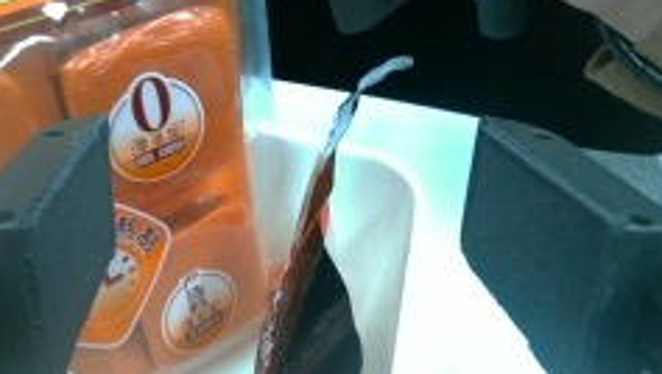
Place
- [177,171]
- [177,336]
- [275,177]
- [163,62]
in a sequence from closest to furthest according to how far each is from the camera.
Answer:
[163,62]
[177,171]
[177,336]
[275,177]

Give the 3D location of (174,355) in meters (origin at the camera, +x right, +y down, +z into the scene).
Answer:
(-0.061, 0.066, 0.230)

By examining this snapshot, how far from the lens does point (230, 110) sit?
0.206 metres

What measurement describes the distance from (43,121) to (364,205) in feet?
0.440

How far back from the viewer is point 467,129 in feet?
1.388

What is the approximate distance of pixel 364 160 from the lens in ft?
0.803

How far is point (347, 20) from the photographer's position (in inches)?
8.98

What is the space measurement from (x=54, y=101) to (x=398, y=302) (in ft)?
0.412

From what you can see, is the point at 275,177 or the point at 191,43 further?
the point at 275,177

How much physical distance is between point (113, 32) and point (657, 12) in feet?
0.890

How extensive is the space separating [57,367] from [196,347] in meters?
0.167

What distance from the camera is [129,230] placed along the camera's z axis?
0.641 ft

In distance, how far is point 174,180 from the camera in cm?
20.1

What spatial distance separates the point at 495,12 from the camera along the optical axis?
0.337 metres

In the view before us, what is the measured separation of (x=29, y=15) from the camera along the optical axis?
0.150m

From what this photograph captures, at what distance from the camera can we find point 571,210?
88mm

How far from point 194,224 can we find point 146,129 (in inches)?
1.76

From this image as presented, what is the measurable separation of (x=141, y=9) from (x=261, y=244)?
0.373 ft

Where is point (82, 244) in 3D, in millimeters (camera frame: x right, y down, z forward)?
(-37, 9, 86)

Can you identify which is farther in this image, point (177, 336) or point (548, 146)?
point (177, 336)

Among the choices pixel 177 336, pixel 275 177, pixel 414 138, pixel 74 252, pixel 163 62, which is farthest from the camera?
pixel 414 138

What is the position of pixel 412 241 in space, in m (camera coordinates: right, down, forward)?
(0.028, 0.019, 0.218)

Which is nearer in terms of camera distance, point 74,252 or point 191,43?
point 74,252
